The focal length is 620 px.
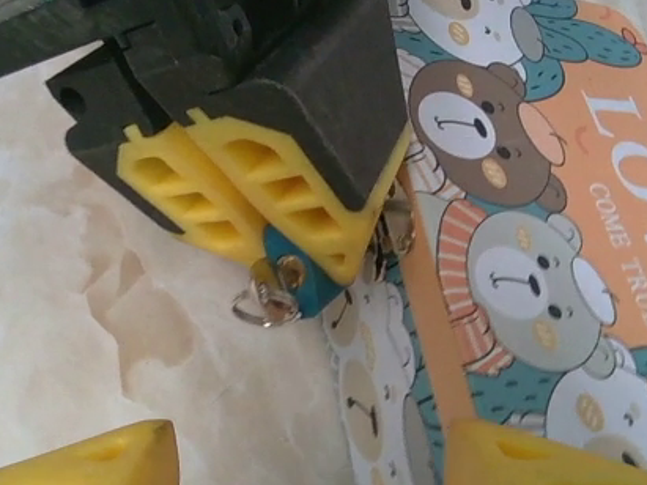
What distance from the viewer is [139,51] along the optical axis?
0.103m

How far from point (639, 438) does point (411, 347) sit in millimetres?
60

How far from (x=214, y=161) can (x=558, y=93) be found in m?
0.131

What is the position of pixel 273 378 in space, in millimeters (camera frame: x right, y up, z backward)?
(-17, -44, -203)

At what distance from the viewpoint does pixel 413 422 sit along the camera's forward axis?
0.160 meters

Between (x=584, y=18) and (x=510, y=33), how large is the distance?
1.69 inches

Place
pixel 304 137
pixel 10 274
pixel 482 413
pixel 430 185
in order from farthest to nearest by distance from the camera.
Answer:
pixel 10 274 → pixel 430 185 → pixel 482 413 → pixel 304 137

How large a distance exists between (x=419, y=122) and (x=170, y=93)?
8.3cm

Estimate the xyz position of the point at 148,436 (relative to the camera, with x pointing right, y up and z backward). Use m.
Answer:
(-0.023, -0.026, -0.083)

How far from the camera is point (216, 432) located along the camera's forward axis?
0.622 feet

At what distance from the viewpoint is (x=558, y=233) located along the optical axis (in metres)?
0.175

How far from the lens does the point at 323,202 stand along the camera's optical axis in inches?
4.99

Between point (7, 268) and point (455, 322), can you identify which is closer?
point (455, 322)

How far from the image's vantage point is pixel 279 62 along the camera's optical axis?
4.19 inches

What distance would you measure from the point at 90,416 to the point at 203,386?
34 mm

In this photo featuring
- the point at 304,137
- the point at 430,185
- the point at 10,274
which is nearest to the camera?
the point at 304,137

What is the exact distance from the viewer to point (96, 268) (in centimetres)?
19.5

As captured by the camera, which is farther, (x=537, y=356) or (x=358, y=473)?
(x=358, y=473)

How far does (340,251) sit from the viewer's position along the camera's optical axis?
5.55 inches

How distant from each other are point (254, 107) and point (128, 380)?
112 millimetres

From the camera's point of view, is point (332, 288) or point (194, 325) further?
point (194, 325)

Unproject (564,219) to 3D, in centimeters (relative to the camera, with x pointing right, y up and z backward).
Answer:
(6.9, 0.7, -17.8)

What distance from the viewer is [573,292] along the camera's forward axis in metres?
0.168
